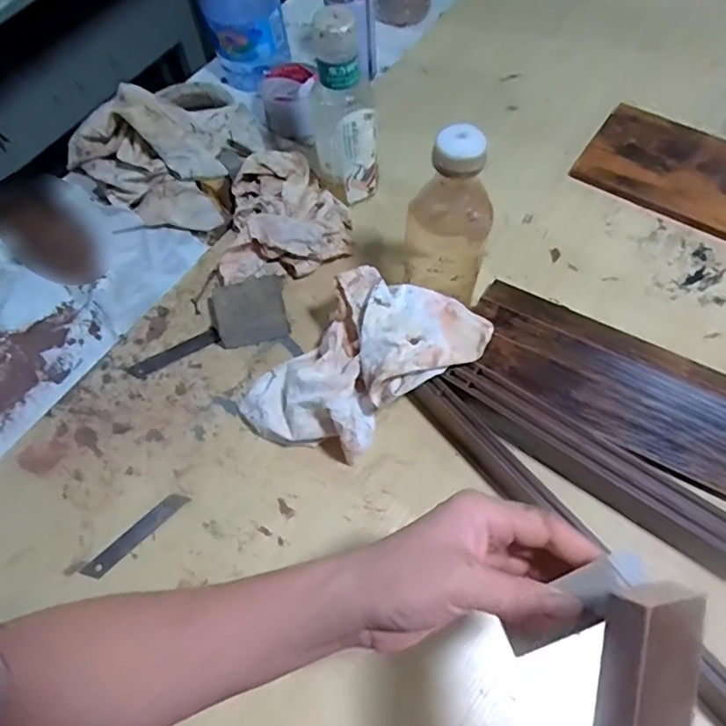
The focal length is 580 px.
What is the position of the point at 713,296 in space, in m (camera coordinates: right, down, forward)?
(0.357, -0.068, 0.587)

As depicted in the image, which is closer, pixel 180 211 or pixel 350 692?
pixel 350 692

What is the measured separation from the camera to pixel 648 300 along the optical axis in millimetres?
592

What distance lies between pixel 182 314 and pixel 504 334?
0.33 meters

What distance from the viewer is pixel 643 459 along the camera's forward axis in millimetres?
496

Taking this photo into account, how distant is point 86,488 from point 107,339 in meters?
0.17

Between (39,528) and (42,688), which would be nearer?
(42,688)

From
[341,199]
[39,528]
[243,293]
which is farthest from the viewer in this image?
[341,199]

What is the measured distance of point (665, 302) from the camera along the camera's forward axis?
0.59 metres

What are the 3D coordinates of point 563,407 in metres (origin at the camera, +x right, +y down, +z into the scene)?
(0.181, 0.040, 0.518)

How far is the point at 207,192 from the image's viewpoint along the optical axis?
674 millimetres

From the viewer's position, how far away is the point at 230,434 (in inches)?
21.35

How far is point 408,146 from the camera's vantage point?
0.70 meters

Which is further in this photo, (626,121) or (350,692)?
(626,121)

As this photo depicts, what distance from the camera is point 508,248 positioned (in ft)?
2.11

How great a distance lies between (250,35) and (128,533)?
23.68 inches

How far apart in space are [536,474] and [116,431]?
391mm

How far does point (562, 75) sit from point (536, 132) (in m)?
0.10

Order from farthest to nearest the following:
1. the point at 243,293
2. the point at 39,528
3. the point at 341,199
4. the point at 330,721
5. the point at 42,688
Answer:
1. the point at 341,199
2. the point at 243,293
3. the point at 39,528
4. the point at 330,721
5. the point at 42,688

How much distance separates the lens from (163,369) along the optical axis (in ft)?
1.90

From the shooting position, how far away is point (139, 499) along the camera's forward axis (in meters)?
0.52

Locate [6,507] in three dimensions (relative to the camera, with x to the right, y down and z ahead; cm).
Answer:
(-32.0, 13.0, 51.6)

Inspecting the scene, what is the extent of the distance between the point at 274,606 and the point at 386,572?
0.06 meters
